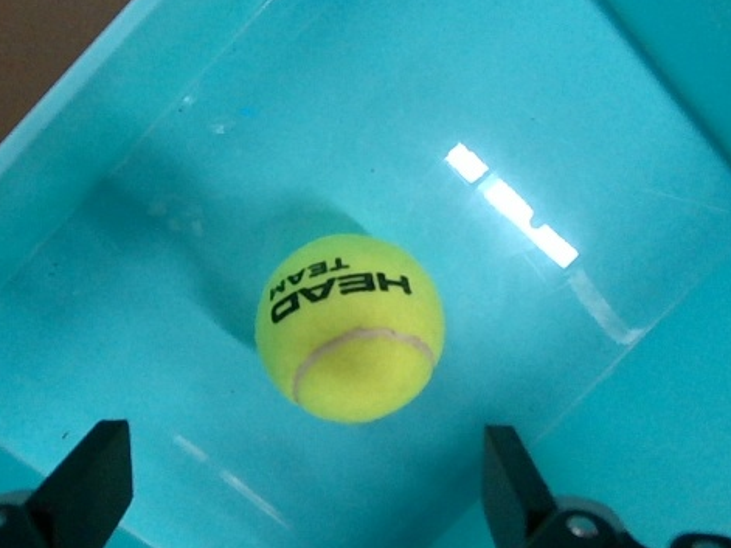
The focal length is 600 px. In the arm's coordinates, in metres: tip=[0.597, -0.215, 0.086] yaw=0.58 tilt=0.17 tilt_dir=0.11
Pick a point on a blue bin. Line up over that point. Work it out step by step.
Blue bin: pixel (539, 65)
Spot straight below the gripper: (303, 397)
Gap right in the picture ≈ 0.105 m
Gap up in the picture ≈ 0.103 m
Picture right, in the arm's axes = (cos(yaw), sin(yaw)) = (cos(0.58), sin(0.58)) = (0.836, 0.548)
Picture up, in the arm's axes = (-sin(yaw), cos(yaw)) = (-0.548, 0.836)
Move = gap right · picture right + gap up · picture up = 0.105 · (0.836, 0.548) + 0.103 · (-0.548, 0.836) = (0.031, 0.144) m
Target = tip + move = (0.597, -0.215) + (0.031, 0.144) = (0.628, -0.071) m
Length of the move = √(0.031² + 0.144²) = 0.147 m
Lined up to begin with (within 0.02 m)? 0.147 ≥ 0.02, so no
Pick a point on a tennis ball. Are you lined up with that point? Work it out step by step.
Tennis ball: pixel (349, 325)
Spot straight below the gripper: (303, 397)
Gap right in the picture ≈ 0.015 m
Gap up in the picture ≈ 0.025 m
Picture right, in the arm's axes = (cos(yaw), sin(yaw)) = (cos(0.58), sin(0.58)) = (0.836, 0.548)
Picture up, in the arm's axes = (-sin(yaw), cos(yaw)) = (-0.548, 0.836)
Move = gap right · picture right + gap up · picture up = 0.015 · (0.836, 0.548) + 0.025 · (-0.548, 0.836) = (-0.001, 0.029) m
Target = tip + move = (0.597, -0.215) + (-0.001, 0.029) = (0.596, -0.186) m
Length of the move = √((-0.001)² + 0.029²) = 0.029 m
Lined up (within 0.02 m)? 0.029 ≥ 0.02, so no
